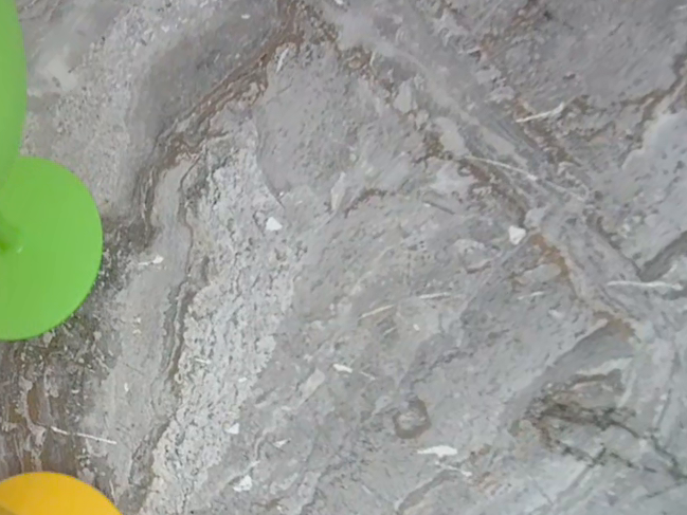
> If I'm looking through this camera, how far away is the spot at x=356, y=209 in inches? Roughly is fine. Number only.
11
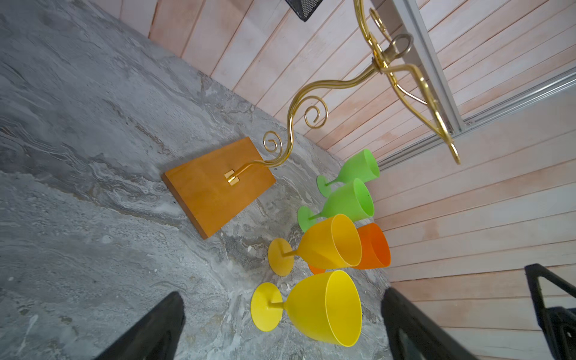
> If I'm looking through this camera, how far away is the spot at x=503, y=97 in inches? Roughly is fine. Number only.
25
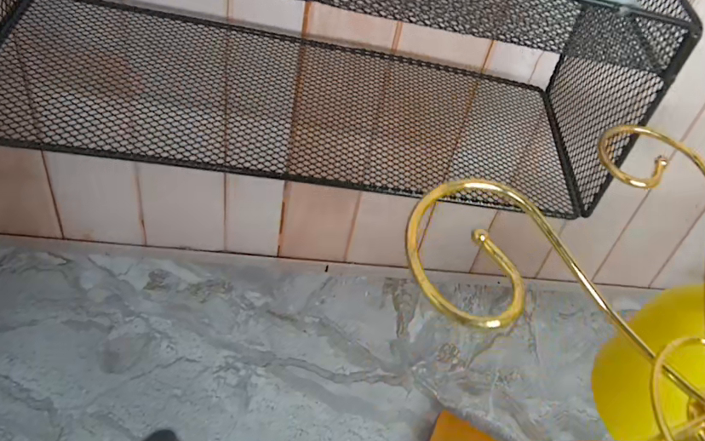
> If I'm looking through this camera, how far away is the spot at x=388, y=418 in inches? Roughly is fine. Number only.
20
